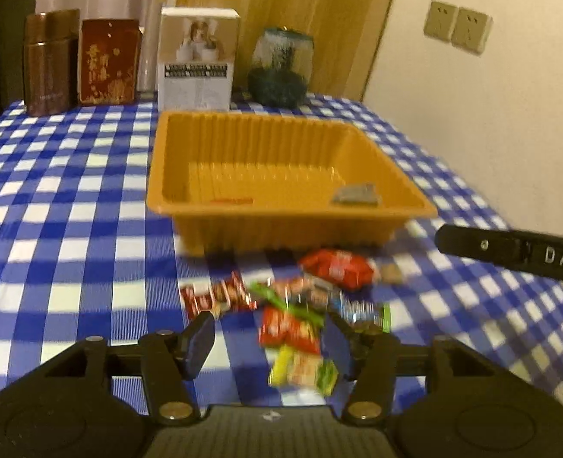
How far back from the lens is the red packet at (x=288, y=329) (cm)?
About 21.9 cm
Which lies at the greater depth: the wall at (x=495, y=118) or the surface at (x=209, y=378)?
The wall at (x=495, y=118)
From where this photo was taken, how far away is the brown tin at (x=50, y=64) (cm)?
About 39.0 cm
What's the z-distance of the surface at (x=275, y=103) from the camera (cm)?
About 61.5 cm
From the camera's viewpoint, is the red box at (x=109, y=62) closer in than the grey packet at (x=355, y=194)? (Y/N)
N
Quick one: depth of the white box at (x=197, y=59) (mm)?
About 482 mm
